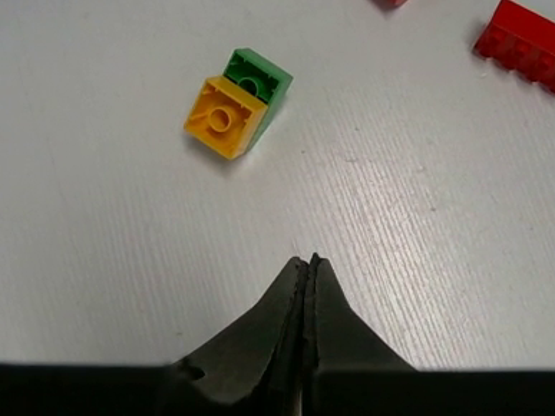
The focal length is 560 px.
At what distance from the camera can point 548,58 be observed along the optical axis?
30.6cm

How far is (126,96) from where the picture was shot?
339 mm

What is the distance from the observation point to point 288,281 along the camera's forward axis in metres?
0.128

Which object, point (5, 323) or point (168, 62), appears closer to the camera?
point (5, 323)

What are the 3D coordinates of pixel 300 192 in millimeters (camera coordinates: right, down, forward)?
(14, -9, 325)

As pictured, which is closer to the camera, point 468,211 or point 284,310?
point 284,310

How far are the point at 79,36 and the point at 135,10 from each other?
3.6 cm

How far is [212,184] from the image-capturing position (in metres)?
0.328

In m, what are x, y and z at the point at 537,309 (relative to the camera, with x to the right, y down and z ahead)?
(0.148, 0.058, 0.307)

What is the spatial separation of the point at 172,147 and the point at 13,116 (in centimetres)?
9.4

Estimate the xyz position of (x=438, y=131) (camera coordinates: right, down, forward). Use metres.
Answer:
(0.096, -0.046, 0.329)

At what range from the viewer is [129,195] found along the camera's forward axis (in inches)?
12.92

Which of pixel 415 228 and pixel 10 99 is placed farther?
pixel 10 99

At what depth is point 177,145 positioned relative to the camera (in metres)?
0.333

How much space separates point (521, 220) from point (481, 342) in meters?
0.075

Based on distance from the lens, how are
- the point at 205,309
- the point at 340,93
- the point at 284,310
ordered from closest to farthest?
the point at 284,310 < the point at 205,309 < the point at 340,93

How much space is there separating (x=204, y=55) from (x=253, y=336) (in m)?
0.276

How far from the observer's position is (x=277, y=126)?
33.3cm

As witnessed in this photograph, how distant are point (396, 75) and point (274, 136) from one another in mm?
83

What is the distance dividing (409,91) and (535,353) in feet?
0.555

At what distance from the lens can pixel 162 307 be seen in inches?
12.42

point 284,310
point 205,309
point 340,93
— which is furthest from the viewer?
point 340,93

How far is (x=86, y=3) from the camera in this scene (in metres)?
0.351
